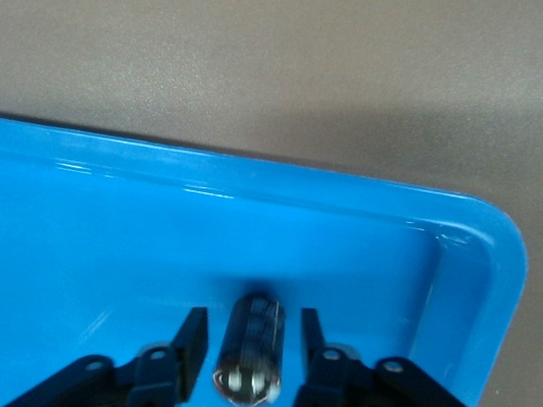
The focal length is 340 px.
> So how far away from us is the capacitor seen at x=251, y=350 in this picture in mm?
146
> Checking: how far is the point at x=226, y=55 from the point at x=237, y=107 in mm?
23
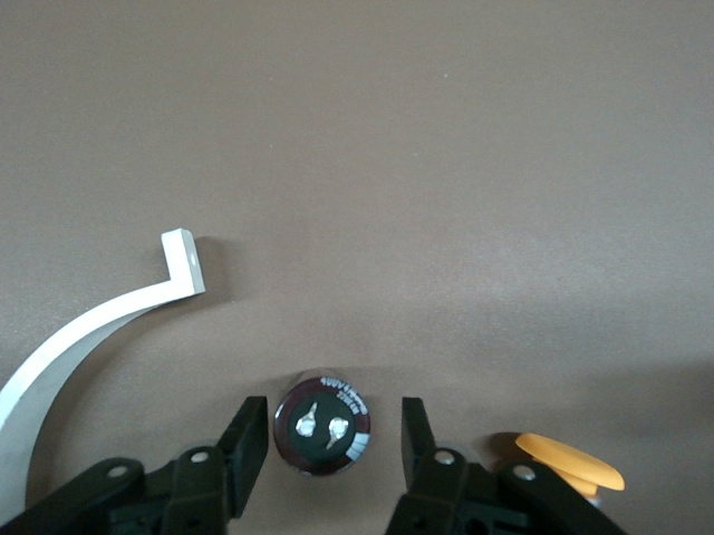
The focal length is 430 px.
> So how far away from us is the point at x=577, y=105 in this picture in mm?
207
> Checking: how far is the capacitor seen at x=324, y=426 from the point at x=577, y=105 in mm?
188
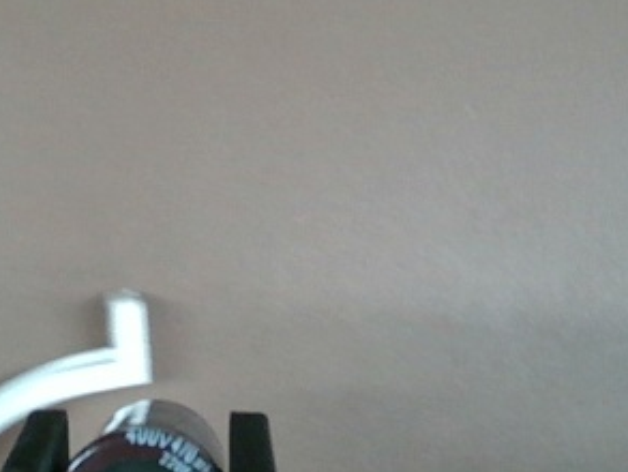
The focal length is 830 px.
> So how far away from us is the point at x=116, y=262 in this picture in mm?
270
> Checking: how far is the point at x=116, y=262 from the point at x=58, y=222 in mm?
23
